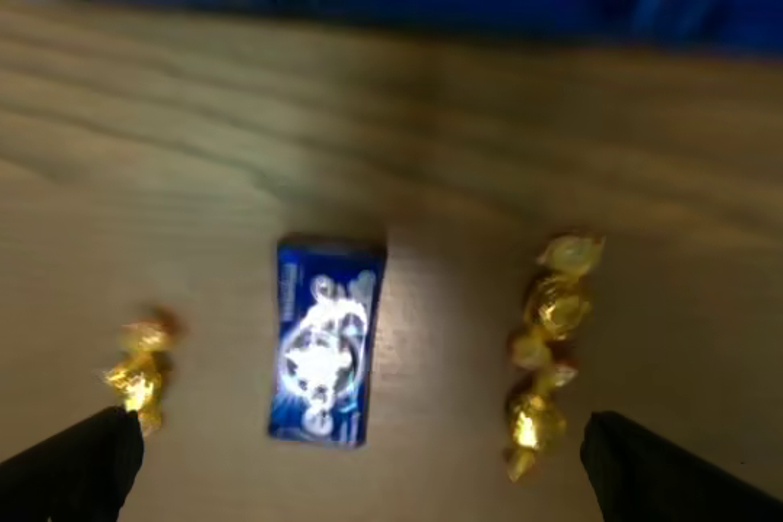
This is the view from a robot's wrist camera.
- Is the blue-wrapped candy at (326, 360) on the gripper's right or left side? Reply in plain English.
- Relative to my fingers, the blue-wrapped candy at (326, 360) is on my left.
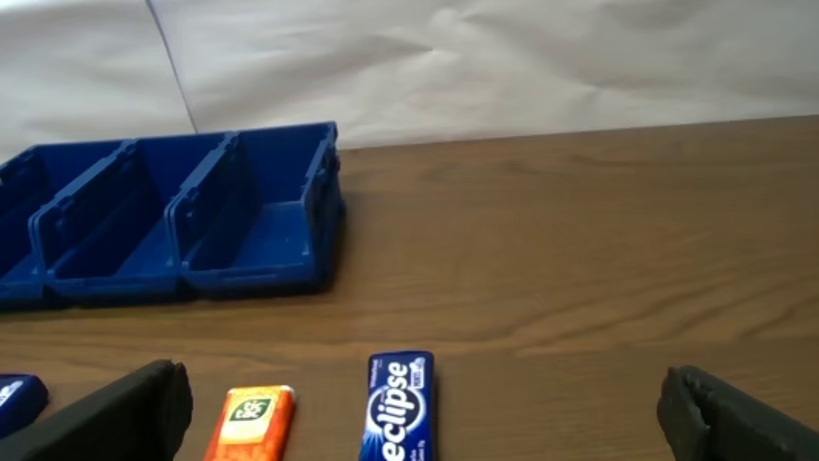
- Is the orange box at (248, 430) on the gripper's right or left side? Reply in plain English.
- Relative to my fingers, the orange box at (248, 430) is on my left.
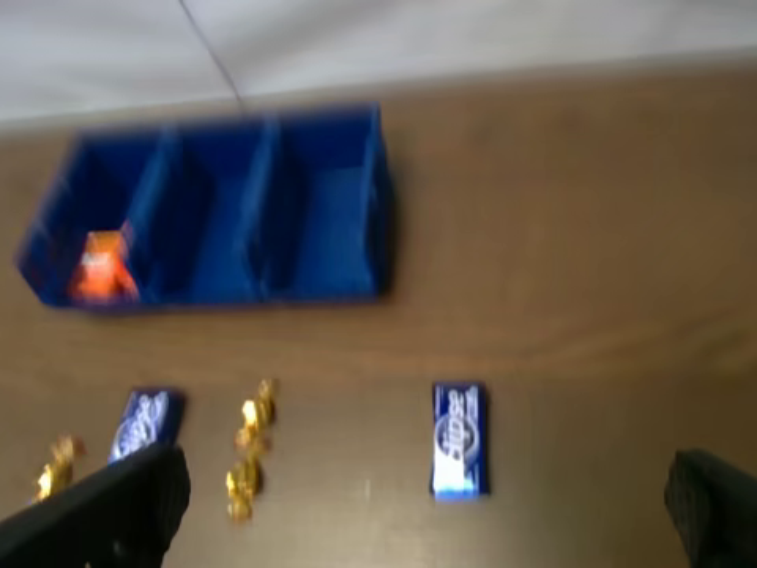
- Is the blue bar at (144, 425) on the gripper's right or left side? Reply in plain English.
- Relative to my fingers, the blue bar at (144, 425) is on my left.
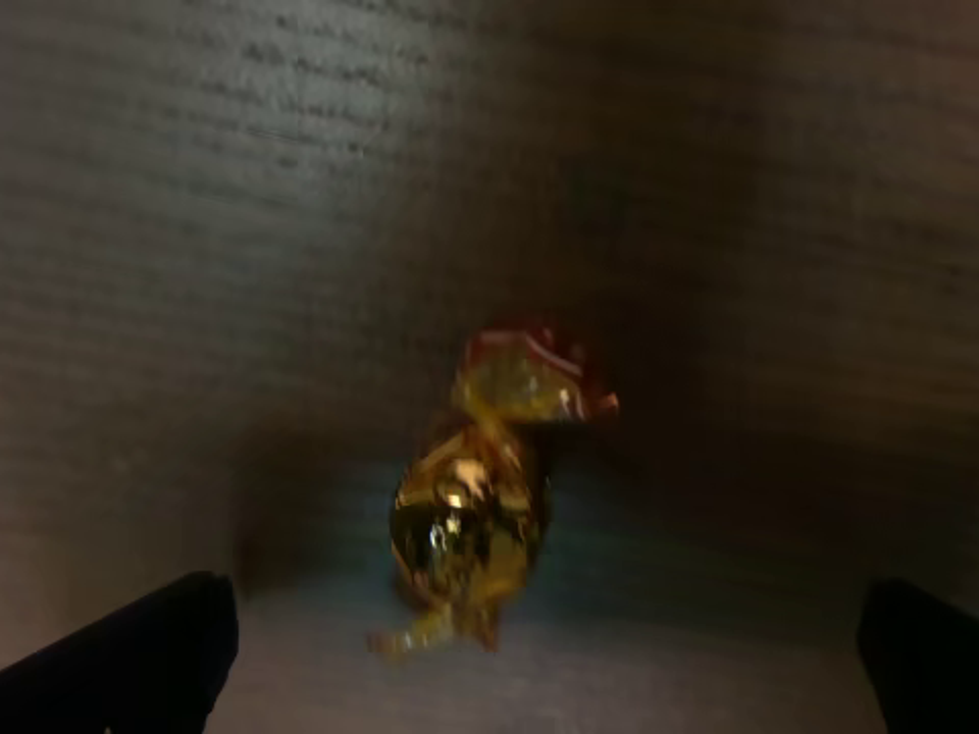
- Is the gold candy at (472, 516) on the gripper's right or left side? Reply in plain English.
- Relative to my fingers, the gold candy at (472, 516) is on my left.
